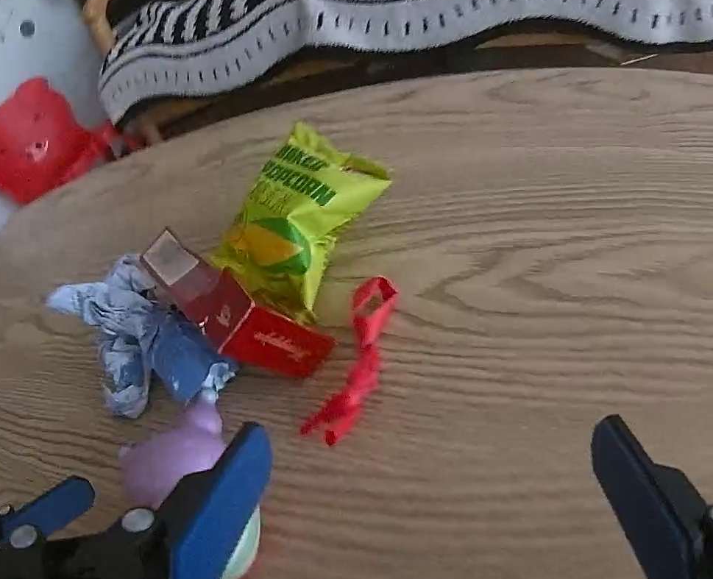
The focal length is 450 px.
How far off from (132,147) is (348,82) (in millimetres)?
675

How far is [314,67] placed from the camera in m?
0.784

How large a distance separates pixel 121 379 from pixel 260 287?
89 mm

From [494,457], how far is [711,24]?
0.812 m

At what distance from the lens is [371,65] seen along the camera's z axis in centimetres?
75.4

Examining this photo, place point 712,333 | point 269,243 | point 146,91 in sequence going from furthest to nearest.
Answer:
1. point 146,91
2. point 269,243
3. point 712,333

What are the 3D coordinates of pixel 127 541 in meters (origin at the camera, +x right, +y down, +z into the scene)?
(-0.045, 0.045, 0.067)

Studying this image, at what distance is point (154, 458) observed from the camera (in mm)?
157

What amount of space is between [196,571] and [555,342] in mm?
153

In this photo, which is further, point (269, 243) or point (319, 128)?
point (319, 128)

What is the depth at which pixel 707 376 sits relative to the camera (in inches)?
5.36

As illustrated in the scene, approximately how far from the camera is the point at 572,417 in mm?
150

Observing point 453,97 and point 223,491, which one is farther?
point 453,97

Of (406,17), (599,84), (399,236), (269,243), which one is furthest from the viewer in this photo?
(406,17)

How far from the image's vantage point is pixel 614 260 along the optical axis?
0.182 m

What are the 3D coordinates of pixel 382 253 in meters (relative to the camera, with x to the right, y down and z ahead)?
(0.013, -0.018, 0.229)

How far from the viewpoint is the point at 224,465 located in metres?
0.095

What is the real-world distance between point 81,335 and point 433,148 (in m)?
0.274

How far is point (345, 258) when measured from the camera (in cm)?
23.5

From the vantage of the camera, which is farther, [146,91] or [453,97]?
[146,91]

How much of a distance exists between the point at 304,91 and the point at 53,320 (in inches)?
27.18

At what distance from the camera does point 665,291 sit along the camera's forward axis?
164mm

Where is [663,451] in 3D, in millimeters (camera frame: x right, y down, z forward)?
(109, 59, 128)
